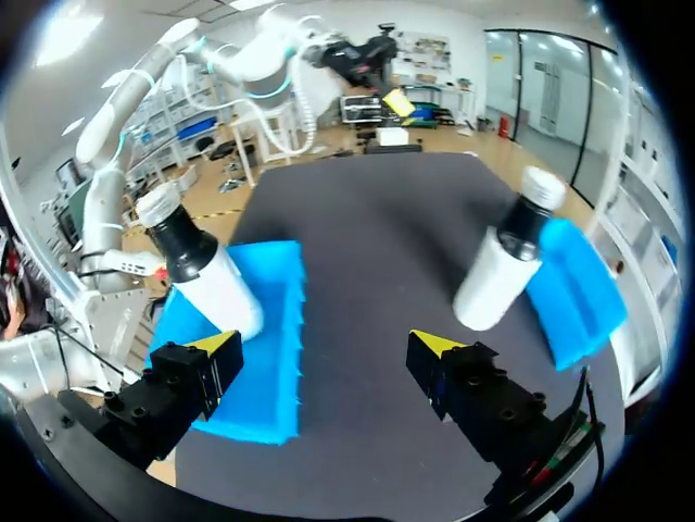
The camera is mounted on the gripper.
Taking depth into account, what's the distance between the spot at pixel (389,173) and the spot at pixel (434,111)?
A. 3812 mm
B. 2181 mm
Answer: A
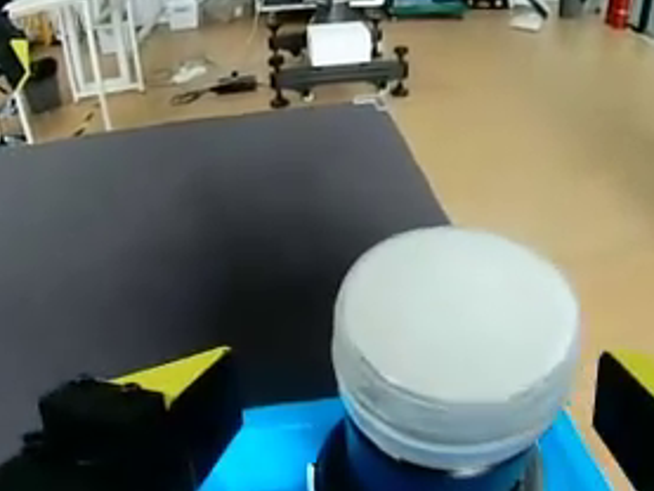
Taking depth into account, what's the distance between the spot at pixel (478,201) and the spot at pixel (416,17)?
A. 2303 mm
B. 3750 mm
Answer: A
